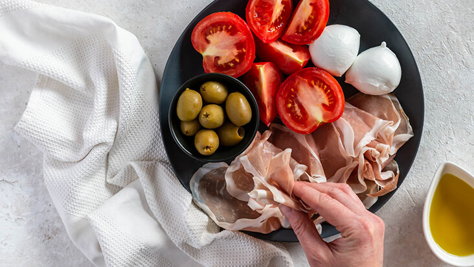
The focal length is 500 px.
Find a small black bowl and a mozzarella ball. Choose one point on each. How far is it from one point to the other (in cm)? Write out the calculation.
Small black bowl: at (221, 149), depth ≈ 49.3 cm
Mozzarella ball: at (335, 48), depth ≈ 49.7 cm
Difference in the image plane ≈ 15.2 cm
Depth difference = 49.7 − 49.3 = 0.4 cm
Straight-line distance = √(difference in the image plane² + depth difference²) = √(15.2² + 0.4²) = 15.2 cm
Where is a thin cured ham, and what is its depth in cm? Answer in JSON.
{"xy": [305, 161], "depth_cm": 52.2}
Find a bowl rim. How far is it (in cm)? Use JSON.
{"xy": [239, 89], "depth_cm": 48.7}
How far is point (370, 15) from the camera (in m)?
0.520
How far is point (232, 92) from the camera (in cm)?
49.0
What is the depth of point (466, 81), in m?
0.566
